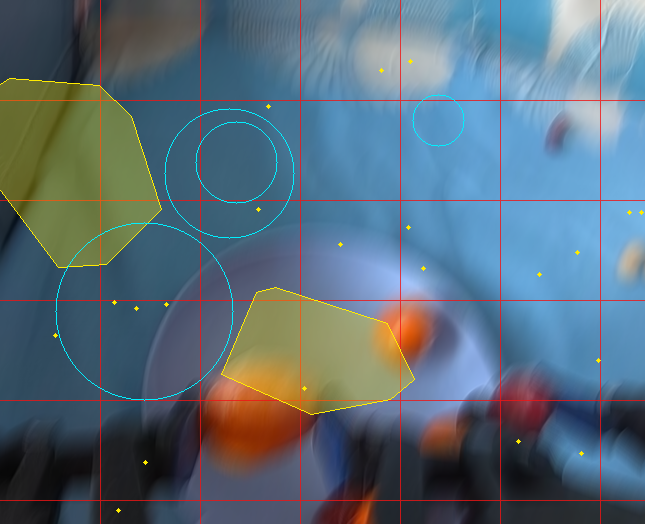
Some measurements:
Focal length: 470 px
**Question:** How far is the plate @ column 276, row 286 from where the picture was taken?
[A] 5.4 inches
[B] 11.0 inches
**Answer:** [B] 11.0 inches

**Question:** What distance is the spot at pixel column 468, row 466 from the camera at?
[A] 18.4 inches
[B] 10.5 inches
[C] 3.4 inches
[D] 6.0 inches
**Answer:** [C] 3.4 inches

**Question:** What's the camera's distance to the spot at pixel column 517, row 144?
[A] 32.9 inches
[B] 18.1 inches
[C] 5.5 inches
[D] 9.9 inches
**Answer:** [B] 18.1 inches

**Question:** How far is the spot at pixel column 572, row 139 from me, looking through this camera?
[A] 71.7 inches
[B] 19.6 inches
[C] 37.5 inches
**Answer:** [B] 19.6 inches

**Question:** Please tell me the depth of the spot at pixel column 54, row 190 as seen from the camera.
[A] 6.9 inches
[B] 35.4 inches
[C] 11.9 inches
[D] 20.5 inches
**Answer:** [C] 11.9 inches

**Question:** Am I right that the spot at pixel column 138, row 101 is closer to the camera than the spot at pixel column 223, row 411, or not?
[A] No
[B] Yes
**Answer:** [A] No

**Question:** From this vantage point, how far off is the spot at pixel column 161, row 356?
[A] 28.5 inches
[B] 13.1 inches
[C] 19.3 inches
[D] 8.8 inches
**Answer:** [D] 8.8 inches

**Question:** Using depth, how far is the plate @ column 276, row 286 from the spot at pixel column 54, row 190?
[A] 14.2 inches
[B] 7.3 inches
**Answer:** [B] 7.3 inches

